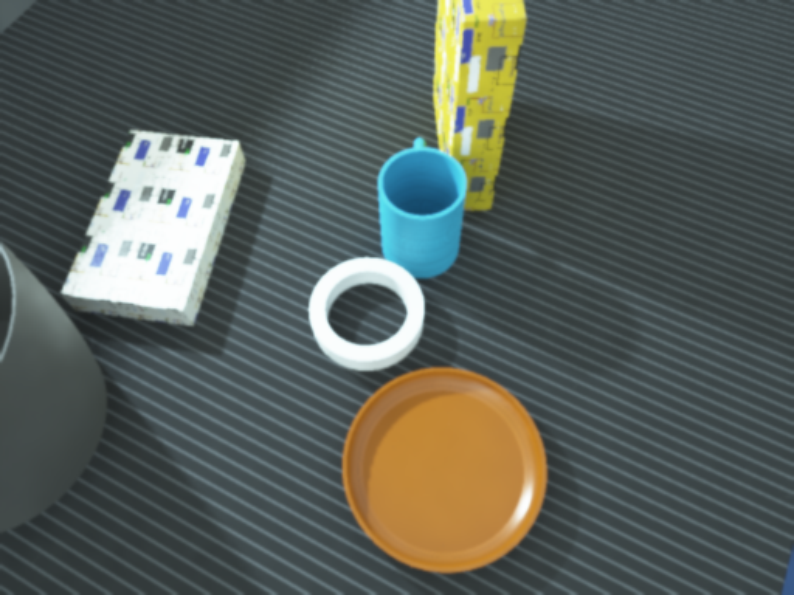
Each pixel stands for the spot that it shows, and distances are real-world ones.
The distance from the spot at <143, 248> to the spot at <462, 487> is 36 centimetres.
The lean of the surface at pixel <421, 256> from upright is 0 deg.
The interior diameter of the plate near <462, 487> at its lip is 16 centimetres.
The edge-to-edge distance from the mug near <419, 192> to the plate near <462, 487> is 10 centimetres.
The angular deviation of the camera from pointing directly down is 27 deg.
